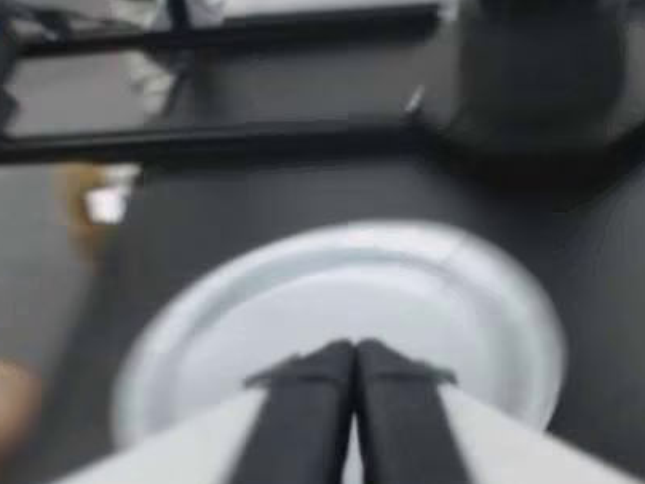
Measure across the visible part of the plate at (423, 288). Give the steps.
Actual size: about 27.2 cm
Opposite edges: (137, 338), (556, 319)
Size in pixels = sqrt((556 - 137)^2 + (338 - 319)^2) = 419 px
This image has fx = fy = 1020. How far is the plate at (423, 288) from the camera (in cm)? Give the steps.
Depth = focal length * actual size / size in pixels = 1020 * 27.2 / 419 = 66.2 cm
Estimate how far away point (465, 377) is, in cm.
60.8
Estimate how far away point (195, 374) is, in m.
0.641
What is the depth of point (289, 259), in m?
0.695
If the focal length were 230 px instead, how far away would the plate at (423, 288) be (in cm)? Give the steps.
Depth = focal length * actual size / size in pixels = 230 * 27.2 / 419 = 14.9 cm
